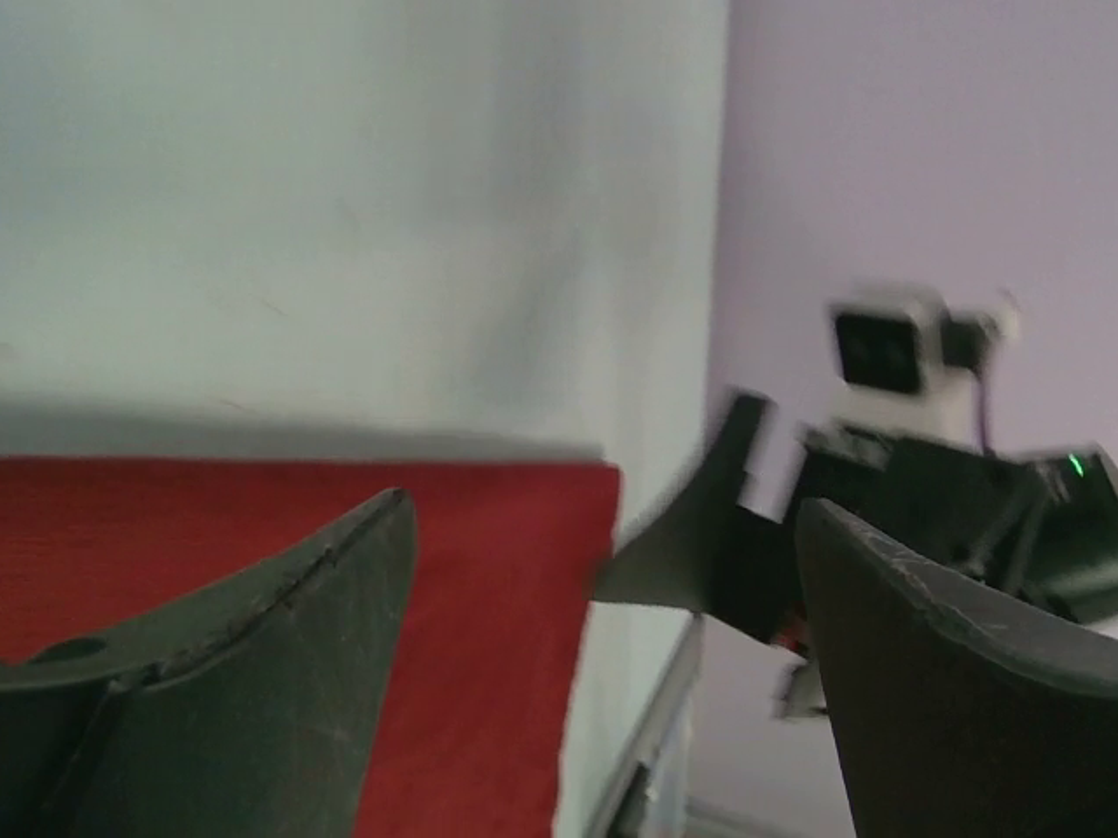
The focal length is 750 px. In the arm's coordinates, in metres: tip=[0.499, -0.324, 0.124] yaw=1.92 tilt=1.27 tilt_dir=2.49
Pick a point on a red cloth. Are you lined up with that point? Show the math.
Red cloth: at (25, 549)
Spot straight below the gripper: (200, 445)
Gap right in the picture ≈ -0.045 m
Gap up in the picture ≈ -0.005 m
Picture right, in the arm's axes = (cos(yaw), sin(yaw)) = (cos(1.92), sin(1.92)) = (-0.342, 0.940)
Picture up, in the arm's axes = (-sin(yaw), cos(yaw)) = (-0.940, -0.342)
Move = gap right * picture right + gap up * picture up = -0.045 * (-0.342, 0.940) + (-0.005) * (-0.940, -0.342) = (0.020, -0.041) m
New position = tip + move = (0.499, -0.324) + (0.020, -0.041) = (0.519, -0.365) m
Distance to move = sqrt(0.020^2 + (-0.041)^2) = 0.046 m
Lined up (within 0.02 m)? 0.046 >= 0.02, so no
